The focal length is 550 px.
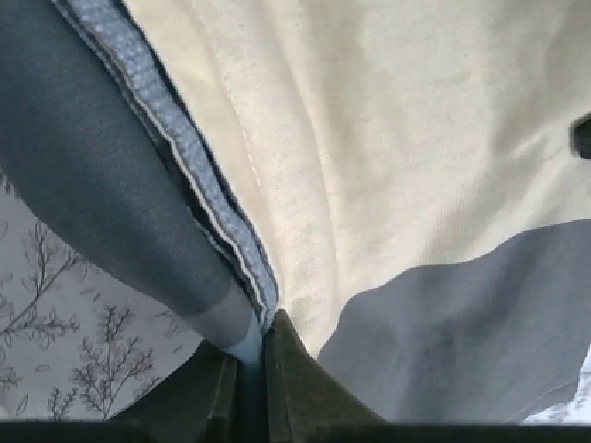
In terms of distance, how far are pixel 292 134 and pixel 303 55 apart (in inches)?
0.93

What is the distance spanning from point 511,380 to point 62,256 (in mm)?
188

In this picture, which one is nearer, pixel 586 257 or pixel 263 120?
pixel 263 120

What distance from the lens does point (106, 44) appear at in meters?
0.098

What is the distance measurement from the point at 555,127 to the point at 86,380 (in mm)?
206

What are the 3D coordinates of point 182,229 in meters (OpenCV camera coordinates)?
(-0.022, 0.002, 0.105)

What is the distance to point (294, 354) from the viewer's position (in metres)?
0.106

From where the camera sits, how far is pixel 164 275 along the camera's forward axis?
10.4 cm

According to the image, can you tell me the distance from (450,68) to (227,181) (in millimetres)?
86

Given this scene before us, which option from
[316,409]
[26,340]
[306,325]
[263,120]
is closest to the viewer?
[316,409]

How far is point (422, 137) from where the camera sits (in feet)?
0.566

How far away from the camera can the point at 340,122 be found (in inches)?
6.46

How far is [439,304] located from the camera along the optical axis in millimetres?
203

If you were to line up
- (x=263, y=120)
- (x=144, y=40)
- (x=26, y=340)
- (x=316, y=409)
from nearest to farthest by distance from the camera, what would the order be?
(x=316, y=409) → (x=144, y=40) → (x=263, y=120) → (x=26, y=340)

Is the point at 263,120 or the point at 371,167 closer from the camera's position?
the point at 263,120

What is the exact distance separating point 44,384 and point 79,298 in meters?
0.040

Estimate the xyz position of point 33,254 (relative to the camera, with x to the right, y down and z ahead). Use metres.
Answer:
(-0.107, 0.013, 0.216)

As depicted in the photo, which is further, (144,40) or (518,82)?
(518,82)

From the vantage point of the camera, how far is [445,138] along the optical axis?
0.574 feet

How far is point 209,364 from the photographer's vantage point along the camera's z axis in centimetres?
9.9

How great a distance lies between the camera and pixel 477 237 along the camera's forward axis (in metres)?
0.193

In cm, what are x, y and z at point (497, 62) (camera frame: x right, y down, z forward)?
(6.1, -4.8, 17.0)

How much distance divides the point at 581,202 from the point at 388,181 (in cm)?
7.3
